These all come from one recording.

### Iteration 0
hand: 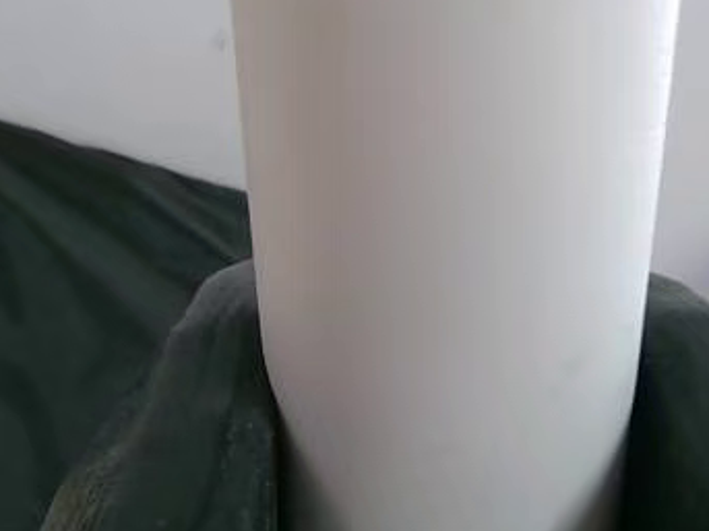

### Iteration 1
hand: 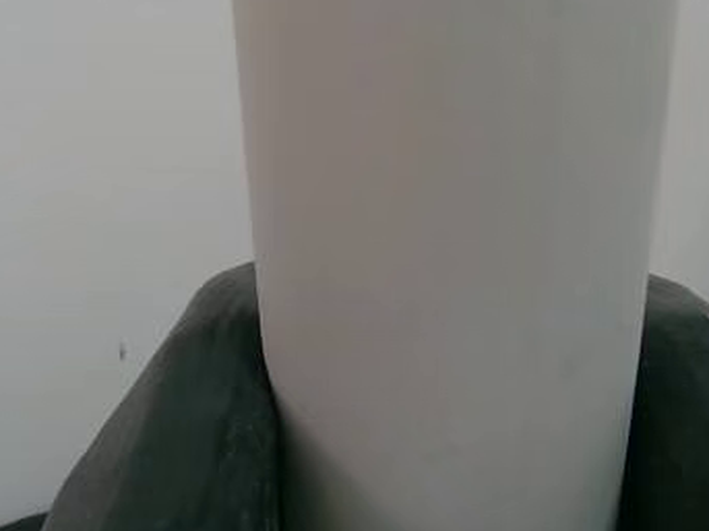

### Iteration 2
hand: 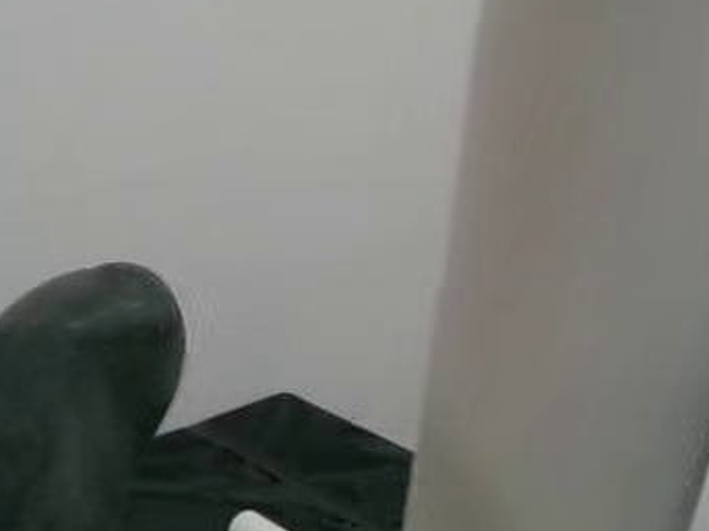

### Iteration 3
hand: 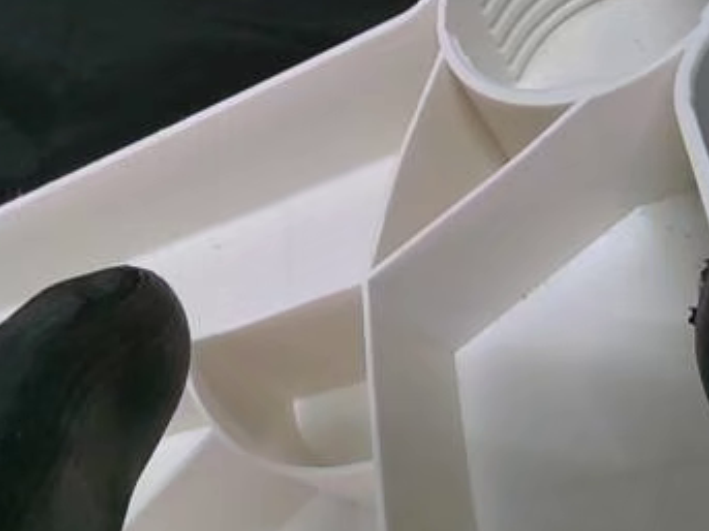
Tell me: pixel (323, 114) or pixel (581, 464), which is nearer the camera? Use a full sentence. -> The nearer to the camera, of pixel (323, 114) and pixel (581, 464), is pixel (581, 464).
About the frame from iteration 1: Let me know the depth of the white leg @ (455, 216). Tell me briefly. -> The depth of the white leg @ (455, 216) is 5.8 cm.
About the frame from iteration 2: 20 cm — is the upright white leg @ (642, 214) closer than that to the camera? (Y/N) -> Y
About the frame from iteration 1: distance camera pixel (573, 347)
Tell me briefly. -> The range from the camera to pixel (573, 347) is 6.2 cm.
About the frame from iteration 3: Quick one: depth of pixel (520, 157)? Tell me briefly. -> The camera depth at pixel (520, 157) is 13.7 cm.
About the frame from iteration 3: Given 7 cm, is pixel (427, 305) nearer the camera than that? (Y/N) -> N
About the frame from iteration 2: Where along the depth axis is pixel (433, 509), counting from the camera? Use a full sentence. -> Seen from the camera, pixel (433, 509) lies at a depth of 8.6 cm.
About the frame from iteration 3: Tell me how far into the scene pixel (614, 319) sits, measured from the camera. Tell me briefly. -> The depth of pixel (614, 319) is 14.8 cm.
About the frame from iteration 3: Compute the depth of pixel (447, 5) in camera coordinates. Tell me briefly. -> Pixel (447, 5) has a depth from the camera of 15.8 cm.
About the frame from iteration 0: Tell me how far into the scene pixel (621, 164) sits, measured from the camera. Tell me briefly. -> The camera's distance to pixel (621, 164) comes out to 6.0 cm.
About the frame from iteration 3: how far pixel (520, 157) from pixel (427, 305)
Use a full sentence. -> The direct distance between pixel (520, 157) and pixel (427, 305) works out to 3.2 cm.
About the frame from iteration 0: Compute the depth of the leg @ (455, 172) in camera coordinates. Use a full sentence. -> The z-distance from the camera to the leg @ (455, 172) is 5.7 cm.
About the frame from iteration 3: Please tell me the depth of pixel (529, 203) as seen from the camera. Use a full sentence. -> From where the picture was taken, pixel (529, 203) is about 14.4 cm away.
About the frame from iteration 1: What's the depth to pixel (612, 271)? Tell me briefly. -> The depth of pixel (612, 271) is 6.1 cm.
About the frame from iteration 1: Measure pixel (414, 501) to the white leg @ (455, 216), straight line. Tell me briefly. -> Straight-line distance, pixel (414, 501) to the white leg @ (455, 216): 2.3 cm.
